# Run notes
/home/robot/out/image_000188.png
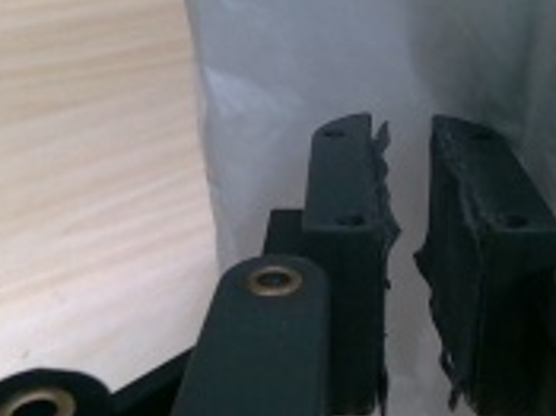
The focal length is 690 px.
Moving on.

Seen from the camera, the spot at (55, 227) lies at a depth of 0.285 m.
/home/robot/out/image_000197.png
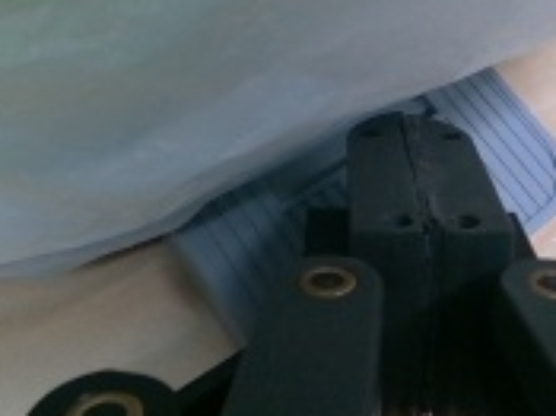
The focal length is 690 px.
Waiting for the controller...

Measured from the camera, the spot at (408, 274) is 0.079 m away.
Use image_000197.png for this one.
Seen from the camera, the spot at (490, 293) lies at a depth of 0.078 m.
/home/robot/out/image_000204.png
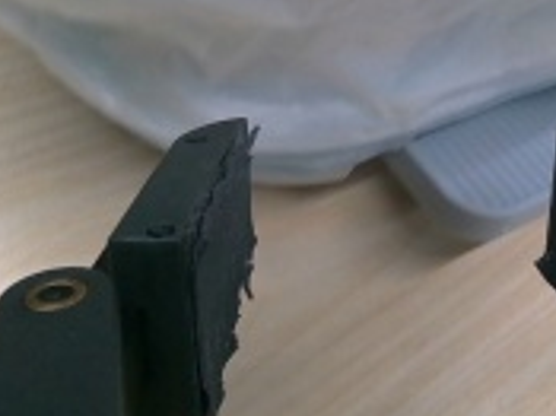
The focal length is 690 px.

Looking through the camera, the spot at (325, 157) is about 0.148 m away.
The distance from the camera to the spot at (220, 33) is 0.112 m.
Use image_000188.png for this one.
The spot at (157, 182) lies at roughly 0.298 m from the camera.
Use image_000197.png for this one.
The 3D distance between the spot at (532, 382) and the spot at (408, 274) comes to 0.020 m.
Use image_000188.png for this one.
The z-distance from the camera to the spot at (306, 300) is 0.072 m.
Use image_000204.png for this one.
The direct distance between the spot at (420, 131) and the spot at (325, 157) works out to 0.022 m.
